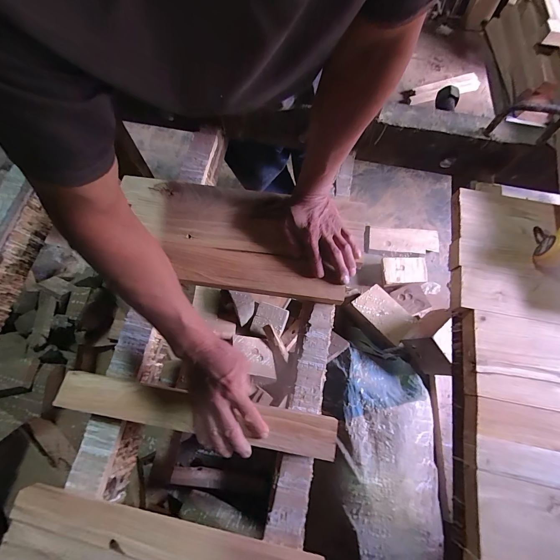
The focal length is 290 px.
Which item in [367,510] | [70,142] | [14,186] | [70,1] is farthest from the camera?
[367,510]

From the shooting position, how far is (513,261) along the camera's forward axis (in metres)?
0.527

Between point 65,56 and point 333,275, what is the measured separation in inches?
16.14

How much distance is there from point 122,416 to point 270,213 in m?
0.402

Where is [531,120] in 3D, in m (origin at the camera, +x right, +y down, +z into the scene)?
(0.838, -0.530, 0.967)

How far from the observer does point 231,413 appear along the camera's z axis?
16.00 inches

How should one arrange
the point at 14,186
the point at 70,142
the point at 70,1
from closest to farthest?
the point at 70,1, the point at 70,142, the point at 14,186

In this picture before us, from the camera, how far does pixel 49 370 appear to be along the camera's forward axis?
970mm

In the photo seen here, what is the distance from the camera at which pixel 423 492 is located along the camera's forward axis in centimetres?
78.0

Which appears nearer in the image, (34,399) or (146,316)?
(146,316)

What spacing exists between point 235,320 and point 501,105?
1.177 metres

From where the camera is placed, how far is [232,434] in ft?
1.319

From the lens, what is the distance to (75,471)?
437 millimetres

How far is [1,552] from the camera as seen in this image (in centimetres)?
37.6

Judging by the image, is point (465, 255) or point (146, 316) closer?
point (146, 316)

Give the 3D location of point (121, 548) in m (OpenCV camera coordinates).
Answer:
(-0.210, 0.356, 0.385)

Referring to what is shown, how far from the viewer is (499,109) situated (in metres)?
0.975

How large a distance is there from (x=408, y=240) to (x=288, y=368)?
792mm

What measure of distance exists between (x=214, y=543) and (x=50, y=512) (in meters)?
0.230

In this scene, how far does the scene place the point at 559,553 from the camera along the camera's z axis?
1.297 ft

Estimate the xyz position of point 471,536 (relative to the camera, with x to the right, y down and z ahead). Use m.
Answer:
(0.267, 0.358, 0.405)

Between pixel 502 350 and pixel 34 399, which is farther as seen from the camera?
pixel 34 399

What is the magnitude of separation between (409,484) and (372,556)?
0.603 feet
